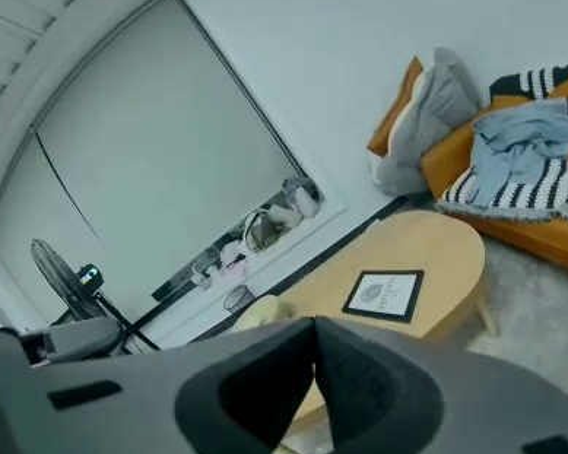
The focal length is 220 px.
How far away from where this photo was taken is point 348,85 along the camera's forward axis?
1279 millimetres

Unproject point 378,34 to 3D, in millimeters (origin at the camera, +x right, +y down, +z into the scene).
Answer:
(630, -1363, 1136)

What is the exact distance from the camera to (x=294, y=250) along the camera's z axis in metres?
1.656

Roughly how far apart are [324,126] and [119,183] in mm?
1660

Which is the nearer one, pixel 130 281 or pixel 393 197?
pixel 393 197

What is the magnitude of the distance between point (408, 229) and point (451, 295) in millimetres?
315

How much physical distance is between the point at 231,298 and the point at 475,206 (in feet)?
5.331

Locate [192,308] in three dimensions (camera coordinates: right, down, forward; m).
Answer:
(-0.788, 0.694, 1.798)

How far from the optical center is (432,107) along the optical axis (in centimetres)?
72.6

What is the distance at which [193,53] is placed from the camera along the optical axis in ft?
4.462

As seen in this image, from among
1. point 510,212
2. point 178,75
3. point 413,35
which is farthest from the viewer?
point 178,75

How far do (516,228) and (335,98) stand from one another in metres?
1.277

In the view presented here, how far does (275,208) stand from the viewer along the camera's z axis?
151.5cm

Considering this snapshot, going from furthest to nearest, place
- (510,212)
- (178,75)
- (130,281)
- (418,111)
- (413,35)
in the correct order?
(130,281) → (178,75) → (413,35) → (418,111) → (510,212)

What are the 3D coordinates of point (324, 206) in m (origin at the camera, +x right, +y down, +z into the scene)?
(0.294, -0.147, 1.567)

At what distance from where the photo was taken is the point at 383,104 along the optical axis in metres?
1.323

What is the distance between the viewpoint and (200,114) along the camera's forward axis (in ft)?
4.959

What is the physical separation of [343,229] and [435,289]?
120.2 centimetres

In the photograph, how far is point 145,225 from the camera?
1710 mm

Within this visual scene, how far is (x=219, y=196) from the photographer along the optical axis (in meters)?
1.707

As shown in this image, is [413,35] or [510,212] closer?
[510,212]

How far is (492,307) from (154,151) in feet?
7.311

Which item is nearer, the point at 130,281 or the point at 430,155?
the point at 430,155
